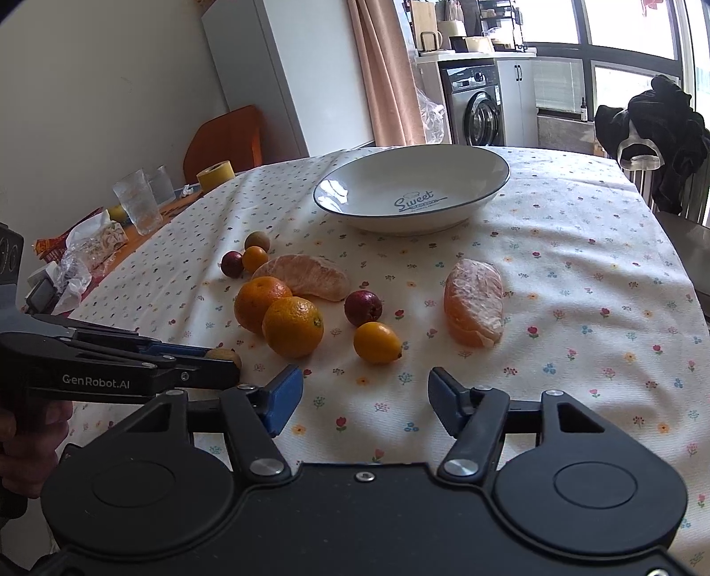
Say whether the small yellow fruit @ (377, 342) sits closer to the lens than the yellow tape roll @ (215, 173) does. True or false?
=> True
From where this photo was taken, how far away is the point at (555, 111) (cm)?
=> From the lens, the point at (555, 111) is about 211.5 centimeters away.
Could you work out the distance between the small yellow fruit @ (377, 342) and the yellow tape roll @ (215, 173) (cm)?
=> The 3D distance between the small yellow fruit @ (377, 342) and the yellow tape roll @ (215, 173) comes to 60.6 centimeters.
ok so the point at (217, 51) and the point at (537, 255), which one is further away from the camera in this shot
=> In terms of distance to the camera, between the point at (217, 51) and the point at (537, 255) the larger belongs to the point at (217, 51).
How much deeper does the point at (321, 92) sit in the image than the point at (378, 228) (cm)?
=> The extra depth of the point at (321, 92) over the point at (378, 228) is 75.4 centimeters.
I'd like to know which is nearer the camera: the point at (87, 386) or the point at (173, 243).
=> The point at (87, 386) and the point at (173, 243) differ in depth, and the closer of them is the point at (87, 386).
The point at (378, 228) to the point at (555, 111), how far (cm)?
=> The vector from the point at (378, 228) to the point at (555, 111) has a length of 282.2 centimeters.
